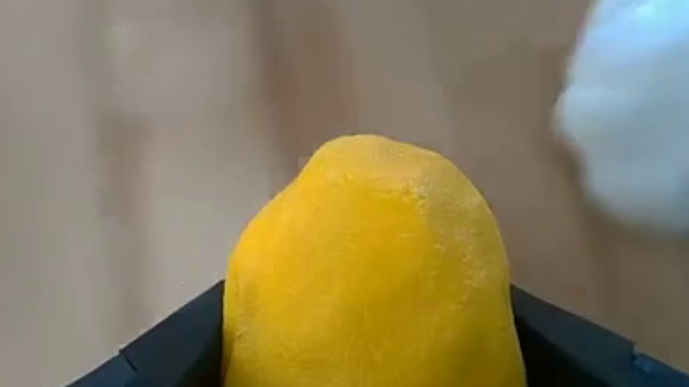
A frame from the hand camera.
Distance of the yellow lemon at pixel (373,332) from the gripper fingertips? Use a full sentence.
Right now, the yellow lemon at pixel (373,332) is 3.9cm from the gripper tips.
